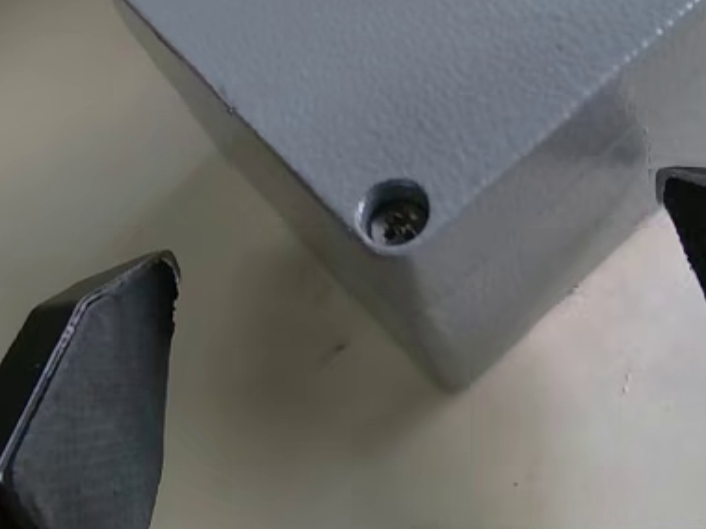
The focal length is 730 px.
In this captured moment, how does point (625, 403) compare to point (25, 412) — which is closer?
point (25, 412)

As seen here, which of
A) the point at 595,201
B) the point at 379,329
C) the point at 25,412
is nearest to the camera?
the point at 25,412

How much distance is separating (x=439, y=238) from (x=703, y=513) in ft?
0.231

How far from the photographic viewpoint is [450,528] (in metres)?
0.118

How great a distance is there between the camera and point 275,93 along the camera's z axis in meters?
0.085

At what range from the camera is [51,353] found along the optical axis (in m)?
0.073

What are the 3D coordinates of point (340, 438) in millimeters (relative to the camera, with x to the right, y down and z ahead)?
(-2, 29, 126)

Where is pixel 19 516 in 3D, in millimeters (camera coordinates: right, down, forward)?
(-29, 22, 65)

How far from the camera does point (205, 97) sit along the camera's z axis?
96mm

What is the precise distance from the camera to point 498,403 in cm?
12.4

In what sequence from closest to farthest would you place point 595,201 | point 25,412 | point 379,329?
point 25,412
point 595,201
point 379,329

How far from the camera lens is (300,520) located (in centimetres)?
12.2

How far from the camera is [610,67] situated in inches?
2.99

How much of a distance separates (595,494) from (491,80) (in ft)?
0.231

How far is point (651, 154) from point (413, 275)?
0.044 metres

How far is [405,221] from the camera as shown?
0.246 ft

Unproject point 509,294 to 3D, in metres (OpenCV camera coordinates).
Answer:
(0.021, 0.004, 0.100)

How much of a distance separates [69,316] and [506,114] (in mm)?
51

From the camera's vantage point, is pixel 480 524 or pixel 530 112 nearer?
pixel 530 112

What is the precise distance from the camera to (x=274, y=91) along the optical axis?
3.33 inches

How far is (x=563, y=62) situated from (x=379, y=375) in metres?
0.068

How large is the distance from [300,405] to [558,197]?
6.2cm
